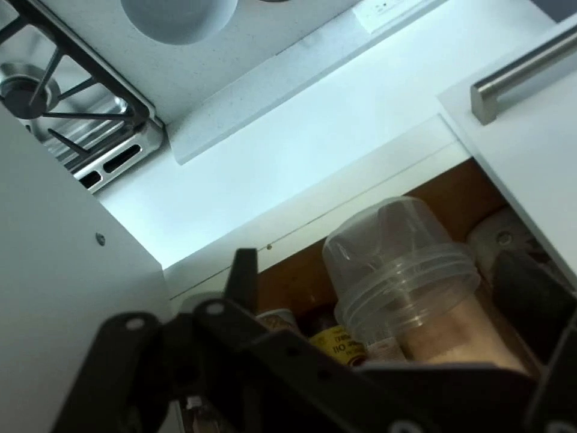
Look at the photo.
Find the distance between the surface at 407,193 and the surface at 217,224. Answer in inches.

About 20.0 inches.

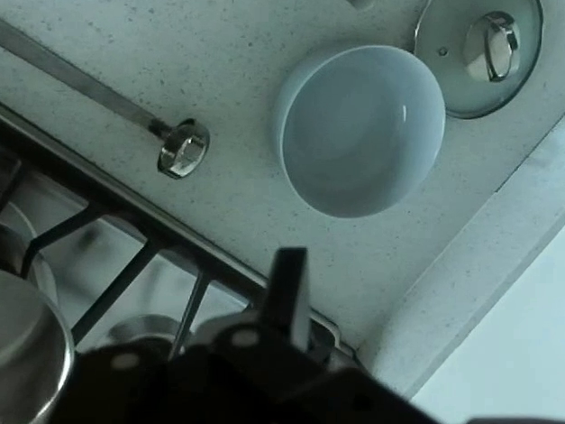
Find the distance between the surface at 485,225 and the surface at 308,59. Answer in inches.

About 13.3 inches.

